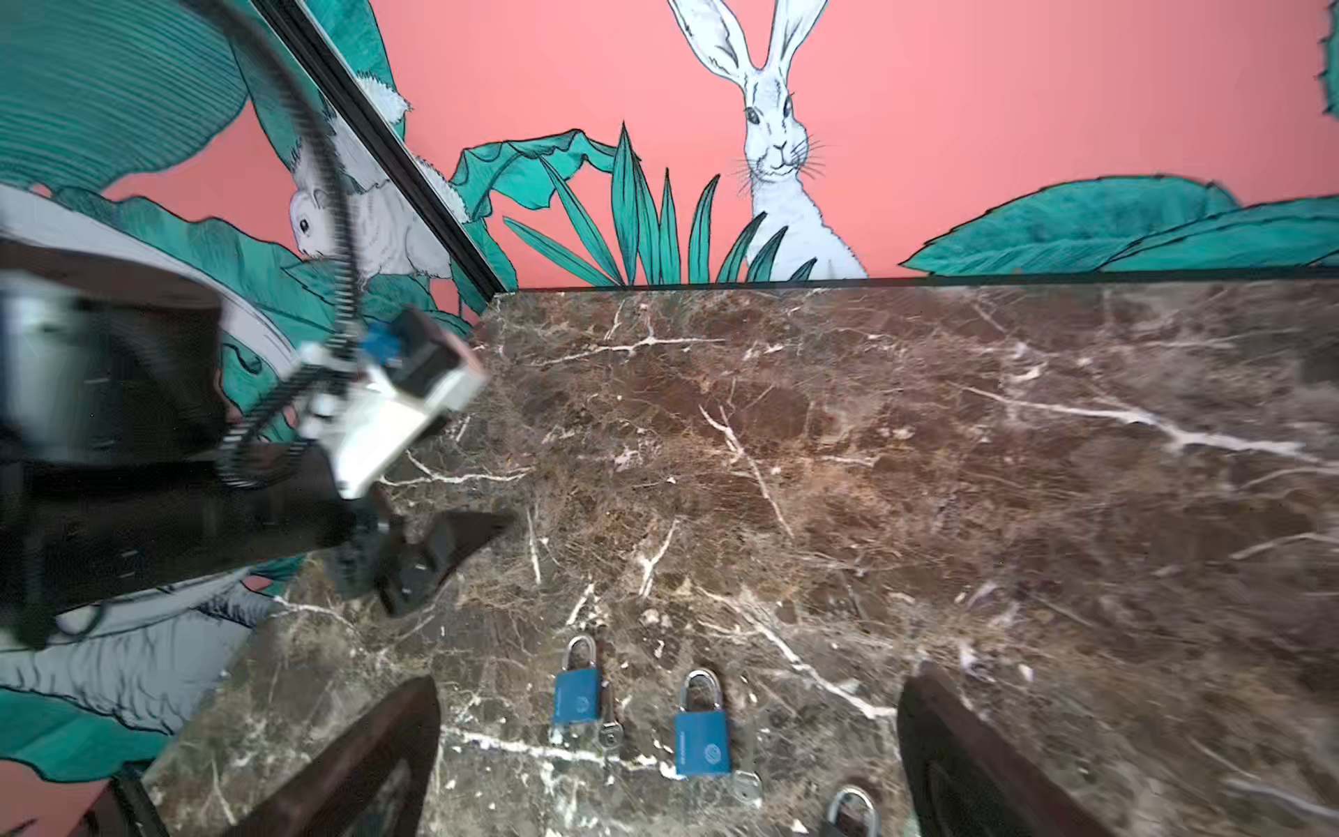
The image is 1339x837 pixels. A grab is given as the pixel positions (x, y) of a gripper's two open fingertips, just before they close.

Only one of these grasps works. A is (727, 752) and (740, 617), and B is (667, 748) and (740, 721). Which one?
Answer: B

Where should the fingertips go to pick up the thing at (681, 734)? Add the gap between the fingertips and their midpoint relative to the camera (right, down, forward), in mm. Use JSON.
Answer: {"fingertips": [[667, 722], [745, 717]], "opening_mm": 57, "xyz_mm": [29, 189, 332]}

